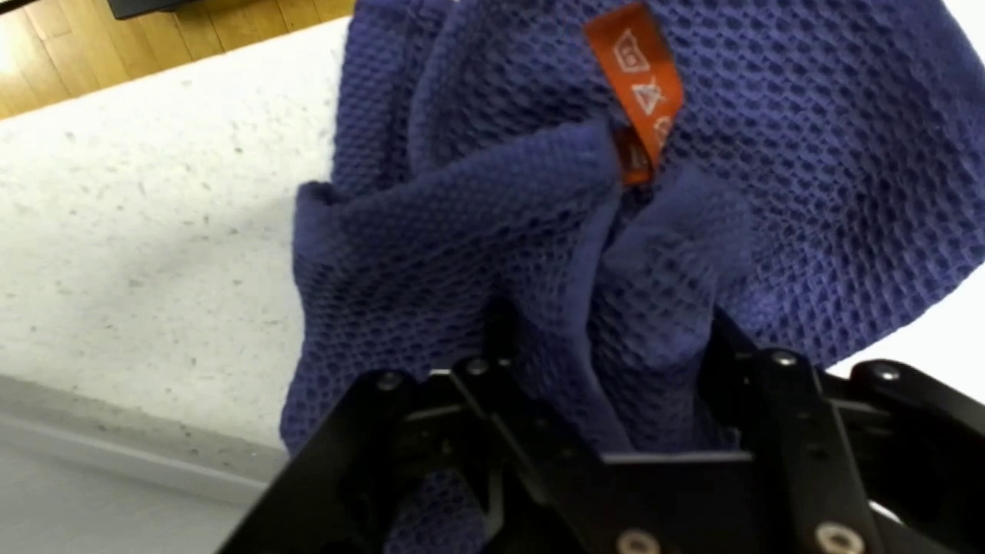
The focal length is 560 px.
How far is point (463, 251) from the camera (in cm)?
13.8
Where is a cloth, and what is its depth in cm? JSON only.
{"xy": [802, 224], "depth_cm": 15.9}
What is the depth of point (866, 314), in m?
0.159
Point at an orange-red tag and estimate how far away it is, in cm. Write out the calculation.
Pixel: (627, 43)
Opposite edges: (618, 97), (680, 81)
Size in the image = √((680 - 618)² + (97 - 81)²) = 64 px
Physical size ≈ 1.7 cm
Distance from the camera = focal length · physical size / size in the image = 560 · 1.7 / 64 = 14.9 cm
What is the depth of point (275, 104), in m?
0.151
